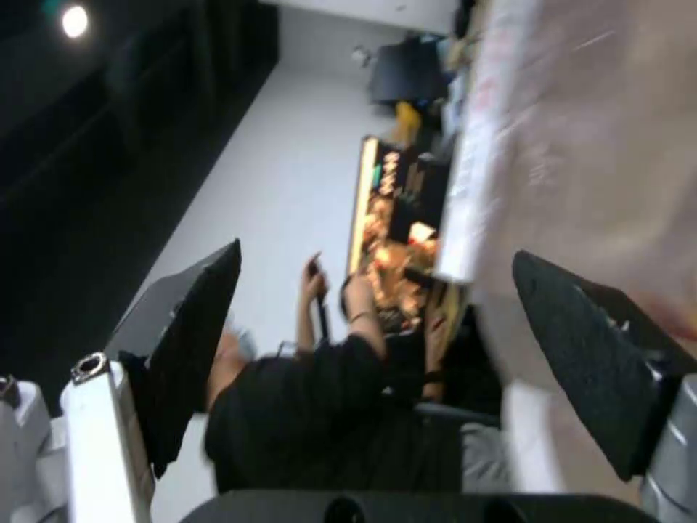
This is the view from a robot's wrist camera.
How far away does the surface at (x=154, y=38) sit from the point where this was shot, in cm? Approximately 376 centimeters.
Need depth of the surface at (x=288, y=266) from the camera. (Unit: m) Approximately 3.57 meters.
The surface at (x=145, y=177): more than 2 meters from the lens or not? Yes.
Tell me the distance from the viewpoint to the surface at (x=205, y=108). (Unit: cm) Approximately 469 centimeters.
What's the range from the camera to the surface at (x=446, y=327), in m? Approximately 1.45 meters.
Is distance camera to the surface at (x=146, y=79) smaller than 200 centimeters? No.
